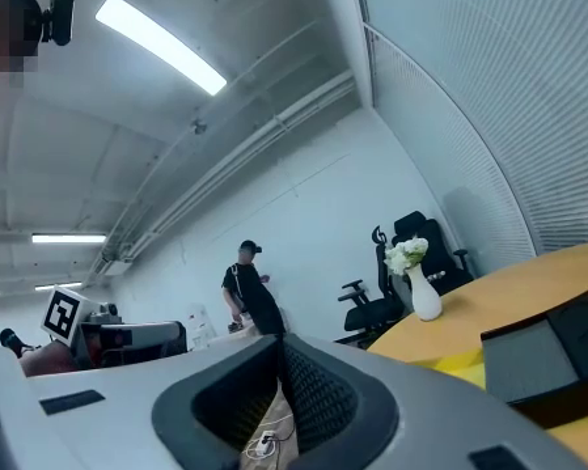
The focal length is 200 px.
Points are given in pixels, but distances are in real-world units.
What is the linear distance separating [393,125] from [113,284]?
815.2 centimetres

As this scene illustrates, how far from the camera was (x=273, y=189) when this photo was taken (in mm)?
2775

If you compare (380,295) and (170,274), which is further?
(170,274)

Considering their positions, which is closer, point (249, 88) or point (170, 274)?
point (249, 88)

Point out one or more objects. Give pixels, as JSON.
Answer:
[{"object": "black sleeve", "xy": [561, 356]}]

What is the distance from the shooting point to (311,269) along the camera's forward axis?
2508mm

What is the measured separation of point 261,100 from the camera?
247.0 centimetres

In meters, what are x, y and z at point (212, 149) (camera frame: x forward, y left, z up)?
(2.855, 1.273, 1.364)

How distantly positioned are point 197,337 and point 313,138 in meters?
3.637

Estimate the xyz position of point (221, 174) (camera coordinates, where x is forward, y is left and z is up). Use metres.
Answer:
(2.566, 0.986, 0.839)

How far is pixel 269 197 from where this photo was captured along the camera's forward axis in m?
2.788

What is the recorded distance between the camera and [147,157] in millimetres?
2665

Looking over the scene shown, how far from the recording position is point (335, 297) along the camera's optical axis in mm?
2374

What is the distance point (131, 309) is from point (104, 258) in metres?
1.890

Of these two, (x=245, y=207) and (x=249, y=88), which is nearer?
(x=249, y=88)

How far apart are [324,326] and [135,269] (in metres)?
4.915

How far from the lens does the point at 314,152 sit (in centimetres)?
255.9

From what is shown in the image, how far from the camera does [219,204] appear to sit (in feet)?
10.324
